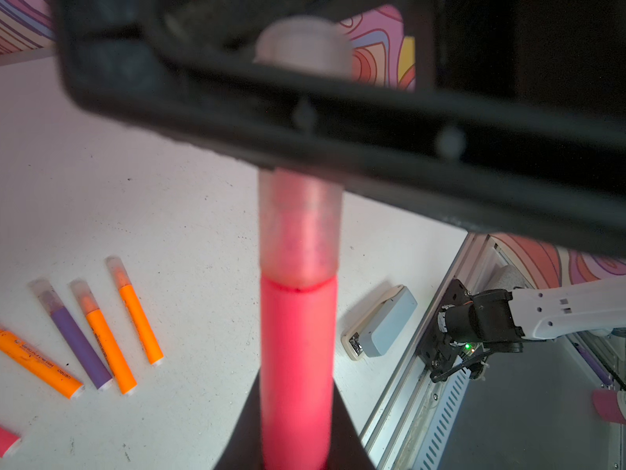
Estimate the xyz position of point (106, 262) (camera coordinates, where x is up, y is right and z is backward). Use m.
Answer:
(-0.032, -0.263, -0.313)

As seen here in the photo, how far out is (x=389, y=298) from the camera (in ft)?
1.545

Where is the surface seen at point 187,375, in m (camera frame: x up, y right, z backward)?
(-0.163, -0.157, -0.317)

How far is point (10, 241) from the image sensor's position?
27.6cm

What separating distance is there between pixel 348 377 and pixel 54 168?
0.498 metres

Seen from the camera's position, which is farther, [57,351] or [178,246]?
[178,246]

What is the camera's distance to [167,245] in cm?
35.3

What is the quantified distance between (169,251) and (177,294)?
0.189 feet

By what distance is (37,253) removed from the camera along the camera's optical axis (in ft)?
0.931

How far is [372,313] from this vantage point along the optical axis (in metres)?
0.448

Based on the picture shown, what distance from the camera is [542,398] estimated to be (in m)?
0.595

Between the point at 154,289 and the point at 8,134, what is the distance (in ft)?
0.872

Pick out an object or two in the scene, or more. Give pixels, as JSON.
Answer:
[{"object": "sixth pen", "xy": [297, 346]}]

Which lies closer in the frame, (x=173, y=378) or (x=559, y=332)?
(x=173, y=378)

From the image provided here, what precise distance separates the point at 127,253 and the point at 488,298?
0.532 meters

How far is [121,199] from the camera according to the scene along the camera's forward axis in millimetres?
344

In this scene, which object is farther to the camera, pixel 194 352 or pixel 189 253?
pixel 189 253

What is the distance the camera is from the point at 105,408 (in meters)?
0.271
